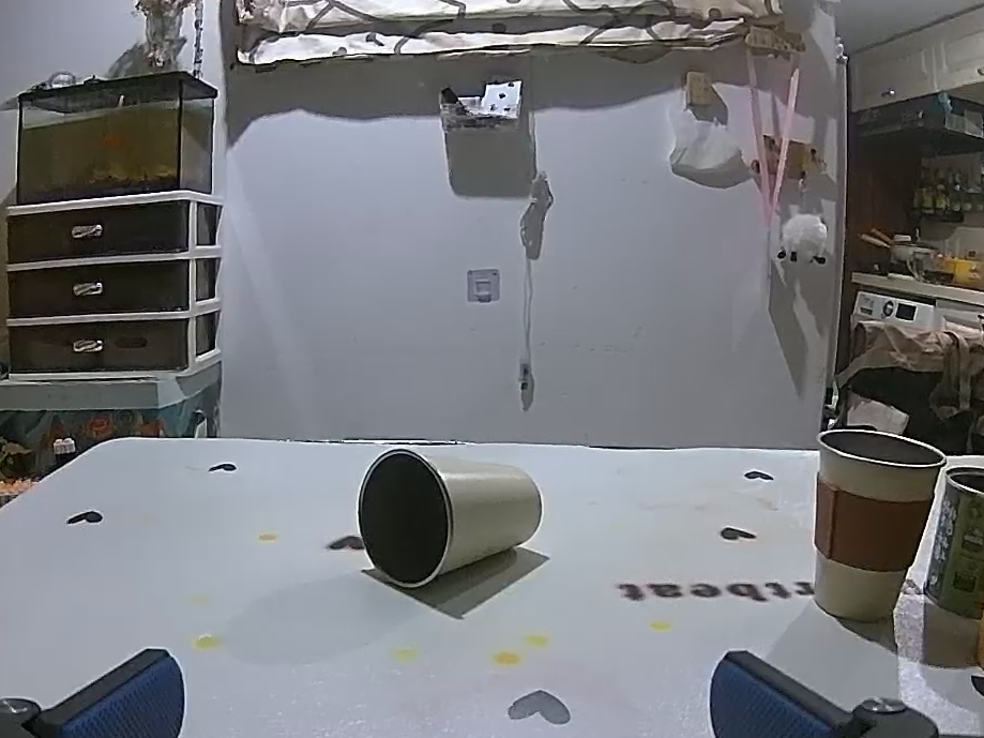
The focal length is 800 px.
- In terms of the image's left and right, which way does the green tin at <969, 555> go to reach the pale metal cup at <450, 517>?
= left
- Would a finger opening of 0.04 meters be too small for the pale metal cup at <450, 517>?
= yep
